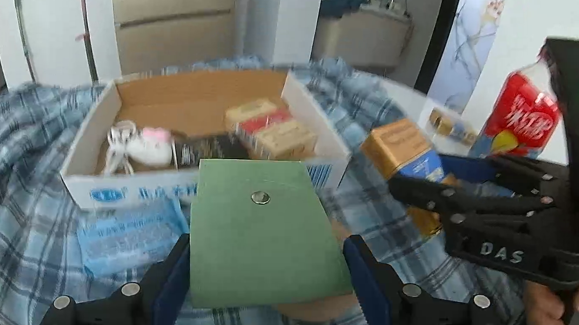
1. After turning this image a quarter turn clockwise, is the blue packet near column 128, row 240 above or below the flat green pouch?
above
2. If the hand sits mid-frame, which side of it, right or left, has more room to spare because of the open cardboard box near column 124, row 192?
right
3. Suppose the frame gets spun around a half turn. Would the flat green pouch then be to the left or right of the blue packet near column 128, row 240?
left
